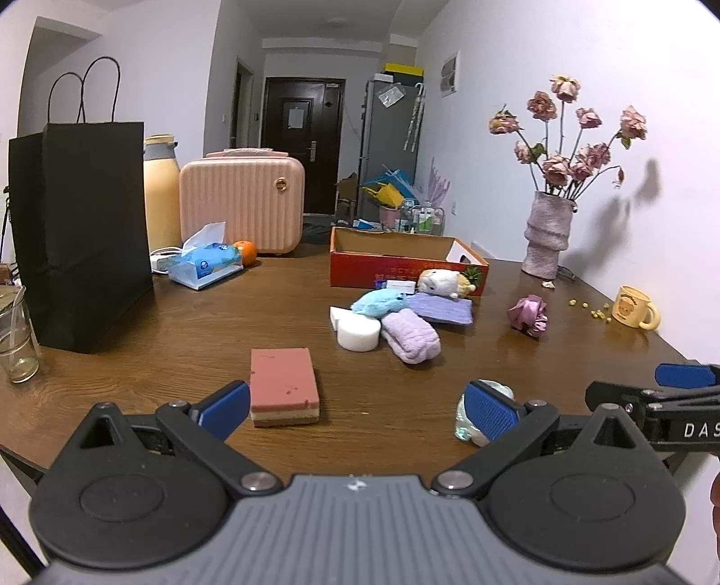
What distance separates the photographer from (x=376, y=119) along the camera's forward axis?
294.0 centimetres

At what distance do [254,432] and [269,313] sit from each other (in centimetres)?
25.9

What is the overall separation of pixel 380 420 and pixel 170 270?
0.520 m

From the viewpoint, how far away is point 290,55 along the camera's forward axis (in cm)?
387.7

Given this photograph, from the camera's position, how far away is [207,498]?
0.166 feet

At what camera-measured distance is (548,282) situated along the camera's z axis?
0.792 m

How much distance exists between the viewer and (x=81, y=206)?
33.4cm

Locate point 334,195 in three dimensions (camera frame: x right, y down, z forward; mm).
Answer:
(-363, -1603, 4944)

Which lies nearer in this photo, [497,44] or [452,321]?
[452,321]

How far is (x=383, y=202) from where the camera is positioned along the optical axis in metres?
2.930

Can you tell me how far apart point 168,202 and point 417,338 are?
691 millimetres

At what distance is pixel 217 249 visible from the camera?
0.650 m

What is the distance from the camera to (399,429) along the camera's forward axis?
33.7cm

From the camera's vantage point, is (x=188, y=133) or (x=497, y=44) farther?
(x=188, y=133)

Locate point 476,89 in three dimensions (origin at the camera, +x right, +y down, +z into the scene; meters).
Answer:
(0.738, -1.313, 1.700)

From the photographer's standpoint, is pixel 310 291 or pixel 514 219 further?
pixel 514 219

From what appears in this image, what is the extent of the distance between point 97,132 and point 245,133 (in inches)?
161.46

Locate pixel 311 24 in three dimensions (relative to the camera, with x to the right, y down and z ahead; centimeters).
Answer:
(-58.5, -347.8, 316.3)

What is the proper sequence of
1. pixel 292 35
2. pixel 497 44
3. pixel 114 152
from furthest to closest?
pixel 292 35 → pixel 497 44 → pixel 114 152

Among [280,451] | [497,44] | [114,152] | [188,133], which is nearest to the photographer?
[280,451]

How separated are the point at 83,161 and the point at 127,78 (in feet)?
10.198

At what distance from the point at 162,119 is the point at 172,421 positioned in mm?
3250

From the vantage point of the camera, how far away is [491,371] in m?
0.441
